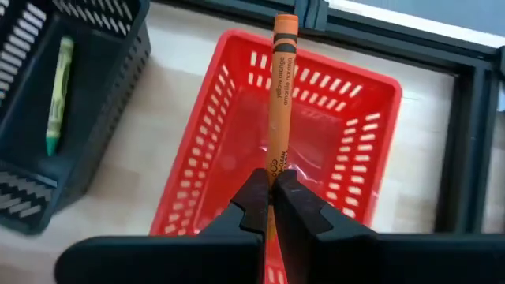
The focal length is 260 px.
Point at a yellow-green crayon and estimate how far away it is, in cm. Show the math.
Position in the image: (55, 121)
Edge pixels: (49, 155), (68, 37)
Span in the image = sqrt((68 - 49)^2 + (155 - 37)^2) = 120 px
True span: about 9.4 cm
Distance from the camera = focal length * true span / span in the image = 260 * 9.4 / 120 = 20.4 cm
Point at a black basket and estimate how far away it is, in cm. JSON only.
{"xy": [44, 181], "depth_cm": 19.3}
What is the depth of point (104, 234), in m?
0.194
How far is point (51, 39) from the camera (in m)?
0.208
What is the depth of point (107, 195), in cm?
19.8
